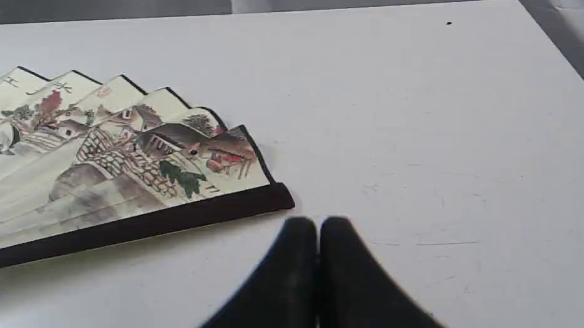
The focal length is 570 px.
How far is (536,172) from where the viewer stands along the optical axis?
41.0 cm

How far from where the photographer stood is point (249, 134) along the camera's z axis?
1.556ft

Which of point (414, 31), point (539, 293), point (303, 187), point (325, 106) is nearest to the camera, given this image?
point (539, 293)

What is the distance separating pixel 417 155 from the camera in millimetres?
438

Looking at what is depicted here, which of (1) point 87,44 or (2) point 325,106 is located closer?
(2) point 325,106

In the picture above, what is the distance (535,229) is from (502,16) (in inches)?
13.63

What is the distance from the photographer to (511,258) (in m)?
0.349

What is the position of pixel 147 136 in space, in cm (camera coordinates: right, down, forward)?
(-11.7, -2.3, 46.2)

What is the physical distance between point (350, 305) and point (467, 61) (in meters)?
0.513

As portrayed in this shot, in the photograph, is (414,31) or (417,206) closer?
(417,206)

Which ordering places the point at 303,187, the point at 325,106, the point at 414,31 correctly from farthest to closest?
the point at 414,31
the point at 325,106
the point at 303,187

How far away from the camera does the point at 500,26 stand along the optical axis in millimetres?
608

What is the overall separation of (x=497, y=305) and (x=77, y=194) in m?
0.286

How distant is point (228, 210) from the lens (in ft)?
1.293

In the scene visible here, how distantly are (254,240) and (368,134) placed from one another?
14.3 cm

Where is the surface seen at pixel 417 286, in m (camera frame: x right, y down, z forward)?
(0.074, 0.072, 0.337)

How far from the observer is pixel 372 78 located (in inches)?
21.18

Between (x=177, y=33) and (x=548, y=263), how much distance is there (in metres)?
0.466

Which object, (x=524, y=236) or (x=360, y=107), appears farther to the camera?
(x=360, y=107)

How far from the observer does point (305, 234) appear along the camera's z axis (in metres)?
0.106

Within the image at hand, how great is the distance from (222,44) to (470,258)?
0.374m

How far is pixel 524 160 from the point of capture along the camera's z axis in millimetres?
423

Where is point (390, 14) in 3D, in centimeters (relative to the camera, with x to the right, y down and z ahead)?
(11.6, -17.7, 65.5)
